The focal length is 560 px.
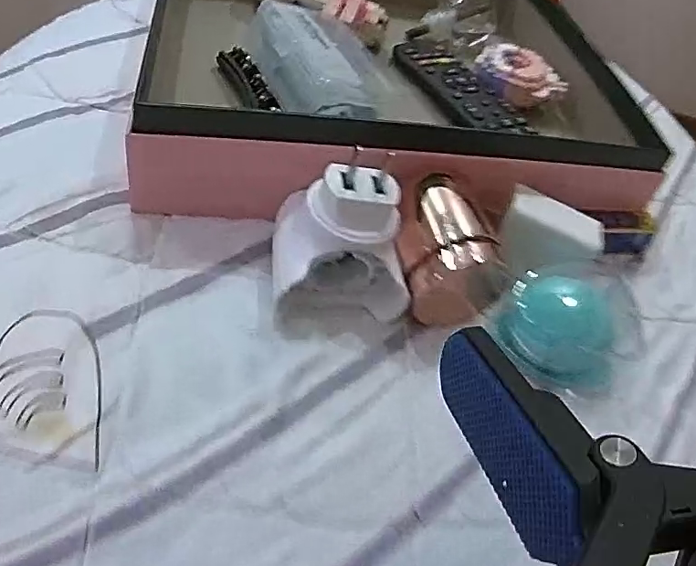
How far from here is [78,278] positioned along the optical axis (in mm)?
209

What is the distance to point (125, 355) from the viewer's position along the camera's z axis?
0.645 ft

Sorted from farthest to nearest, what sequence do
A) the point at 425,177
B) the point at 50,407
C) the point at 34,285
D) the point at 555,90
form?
1. the point at 555,90
2. the point at 425,177
3. the point at 34,285
4. the point at 50,407

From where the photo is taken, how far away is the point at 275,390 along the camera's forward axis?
206 mm

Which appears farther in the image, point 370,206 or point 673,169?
point 673,169

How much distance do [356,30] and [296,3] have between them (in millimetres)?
68

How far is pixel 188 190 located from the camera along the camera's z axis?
0.764 ft

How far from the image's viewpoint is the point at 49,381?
7.13 inches

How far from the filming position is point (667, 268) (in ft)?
0.988

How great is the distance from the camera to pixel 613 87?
315 millimetres

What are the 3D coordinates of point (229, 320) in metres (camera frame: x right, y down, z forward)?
(-0.046, 0.015, 0.218)

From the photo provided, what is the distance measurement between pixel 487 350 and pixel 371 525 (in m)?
0.104

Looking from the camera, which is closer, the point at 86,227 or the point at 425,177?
the point at 86,227

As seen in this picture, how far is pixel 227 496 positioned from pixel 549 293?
152mm

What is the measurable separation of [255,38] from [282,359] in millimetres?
184

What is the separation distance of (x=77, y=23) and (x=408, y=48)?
22.8cm

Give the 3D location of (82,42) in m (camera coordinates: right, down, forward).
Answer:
(-0.164, -0.150, 0.301)

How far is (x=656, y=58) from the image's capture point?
167.2cm

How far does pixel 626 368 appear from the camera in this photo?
0.824 ft

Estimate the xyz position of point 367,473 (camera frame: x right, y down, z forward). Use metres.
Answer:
(0.010, 0.068, 0.196)

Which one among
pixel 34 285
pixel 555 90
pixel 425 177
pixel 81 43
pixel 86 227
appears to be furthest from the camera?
pixel 555 90

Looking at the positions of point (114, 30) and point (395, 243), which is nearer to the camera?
point (395, 243)

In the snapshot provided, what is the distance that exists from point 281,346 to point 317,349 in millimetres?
14
